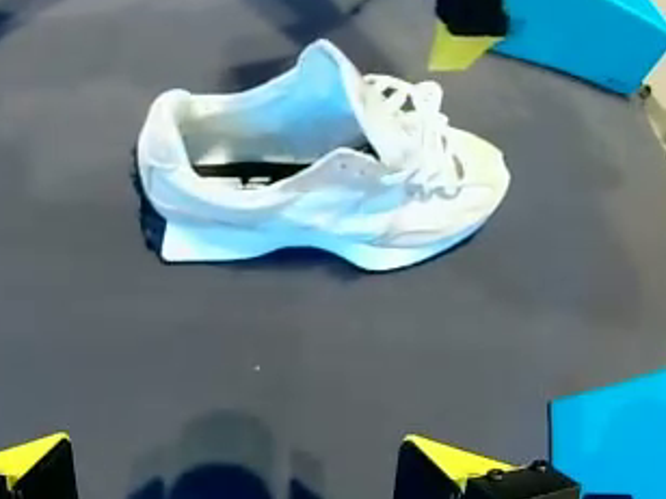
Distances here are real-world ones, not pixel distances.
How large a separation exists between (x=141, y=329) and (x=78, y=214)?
112mm

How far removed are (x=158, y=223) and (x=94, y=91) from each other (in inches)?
6.57

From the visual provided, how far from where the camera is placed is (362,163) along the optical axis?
10.28 inches

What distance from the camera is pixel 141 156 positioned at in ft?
0.837

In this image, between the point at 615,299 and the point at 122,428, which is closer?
the point at 122,428

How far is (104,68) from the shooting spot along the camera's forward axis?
0.389 m

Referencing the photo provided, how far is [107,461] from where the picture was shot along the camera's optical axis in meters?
0.254

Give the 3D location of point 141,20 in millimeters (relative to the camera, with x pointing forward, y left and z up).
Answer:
(426, 198, 260)

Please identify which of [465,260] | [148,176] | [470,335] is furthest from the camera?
[465,260]

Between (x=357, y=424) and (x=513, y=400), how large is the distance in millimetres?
134

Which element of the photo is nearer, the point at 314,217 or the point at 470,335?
the point at 314,217

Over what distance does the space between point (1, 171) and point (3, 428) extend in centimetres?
22.7

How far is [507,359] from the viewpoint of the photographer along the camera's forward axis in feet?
1.143

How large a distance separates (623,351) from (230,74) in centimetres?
47.2

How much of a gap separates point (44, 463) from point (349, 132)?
278 mm

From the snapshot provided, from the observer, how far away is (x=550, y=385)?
13.70 inches

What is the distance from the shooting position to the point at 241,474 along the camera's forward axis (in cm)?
27.3

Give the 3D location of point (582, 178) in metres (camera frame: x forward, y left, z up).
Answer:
(0.457, -0.287, 0.082)

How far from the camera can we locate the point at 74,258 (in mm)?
306

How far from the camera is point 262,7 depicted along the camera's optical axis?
1.524 ft

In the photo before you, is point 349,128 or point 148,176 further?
point 349,128

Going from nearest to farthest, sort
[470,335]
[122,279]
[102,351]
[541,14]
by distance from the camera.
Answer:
[102,351] → [122,279] → [470,335] → [541,14]

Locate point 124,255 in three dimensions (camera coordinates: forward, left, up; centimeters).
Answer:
(31.6, 15.6, -0.4)
